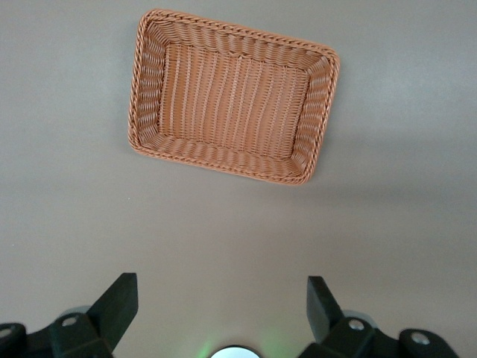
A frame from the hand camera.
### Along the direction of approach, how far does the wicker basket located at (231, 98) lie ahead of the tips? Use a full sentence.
Along the gripper's pointing direction, the wicker basket located at (231, 98) lies ahead of the fingertips by 40.9 cm.

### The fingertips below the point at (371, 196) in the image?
Yes.

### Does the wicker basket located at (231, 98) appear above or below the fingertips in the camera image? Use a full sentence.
In the camera image, the wicker basket located at (231, 98) is above the fingertips.

